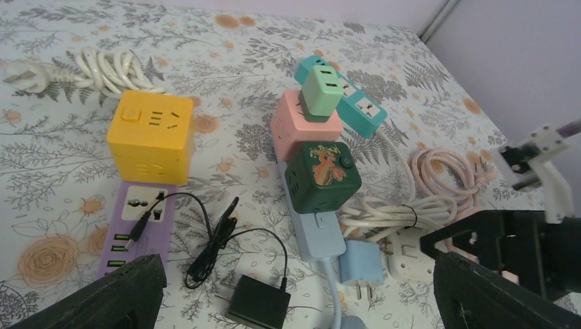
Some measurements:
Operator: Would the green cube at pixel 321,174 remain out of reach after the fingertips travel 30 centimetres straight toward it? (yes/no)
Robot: No.
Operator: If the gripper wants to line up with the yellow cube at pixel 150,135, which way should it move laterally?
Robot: Left.
